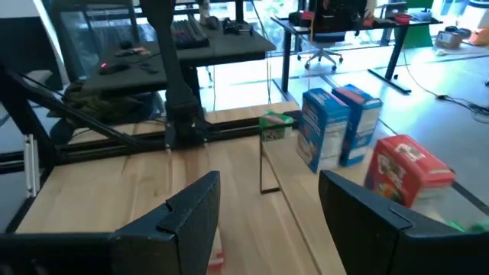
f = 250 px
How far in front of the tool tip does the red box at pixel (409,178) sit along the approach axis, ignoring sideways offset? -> 13.1 cm
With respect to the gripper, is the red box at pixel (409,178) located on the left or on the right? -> Right
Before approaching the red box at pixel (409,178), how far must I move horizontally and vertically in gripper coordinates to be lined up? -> 15.8 cm to the right, 7.5 cm down
